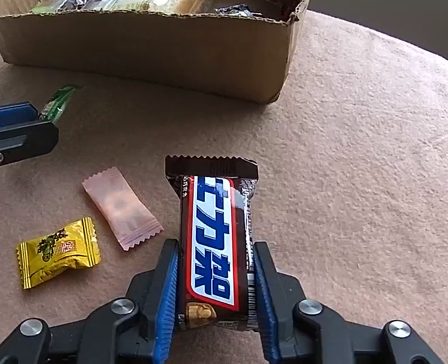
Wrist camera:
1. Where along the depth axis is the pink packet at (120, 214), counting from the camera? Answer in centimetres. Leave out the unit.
14.3
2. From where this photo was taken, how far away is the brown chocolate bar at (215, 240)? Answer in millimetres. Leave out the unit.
109
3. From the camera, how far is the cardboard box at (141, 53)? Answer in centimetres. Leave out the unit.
16.7
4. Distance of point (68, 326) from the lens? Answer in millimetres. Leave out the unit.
70
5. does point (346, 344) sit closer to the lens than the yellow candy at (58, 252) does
Yes
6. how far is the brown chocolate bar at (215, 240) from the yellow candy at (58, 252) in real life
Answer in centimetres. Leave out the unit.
7.6
